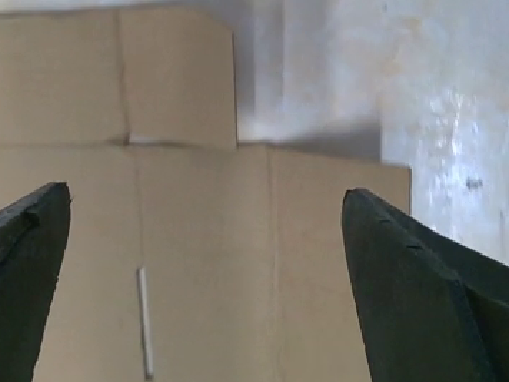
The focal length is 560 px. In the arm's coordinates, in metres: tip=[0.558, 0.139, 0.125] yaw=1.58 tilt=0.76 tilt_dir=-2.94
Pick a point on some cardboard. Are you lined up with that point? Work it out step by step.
Cardboard: at (259, 381)
Spot straight below the gripper: (242, 145)
Gap right in the image ≈ 0.009 m
Gap up in the image ≈ -0.115 m
Image right, in the arm's axes = (cos(yaw), sin(yaw)) = (cos(1.58), sin(1.58)) = (-0.009, 1.000)
Image up, in the arm's axes = (-sin(yaw), cos(yaw)) = (-1.000, -0.009)
Move = gap right * image right + gap up * image up = 0.009 * (-0.009, 1.000) + (-0.115) * (-1.000, -0.009) = (0.115, 0.010) m
Target = tip + move = (0.558, 0.139) + (0.115, 0.010) = (0.673, 0.149) m
Length of the move = sqrt(0.115^2 + 0.010^2) = 0.115 m
Lined up (within 0.02 m)? 0.115 >= 0.02, so no
